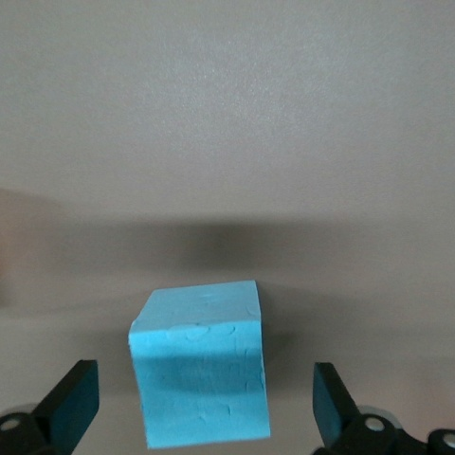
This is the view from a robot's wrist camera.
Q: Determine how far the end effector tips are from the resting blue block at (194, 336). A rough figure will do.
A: 0.02 metres.
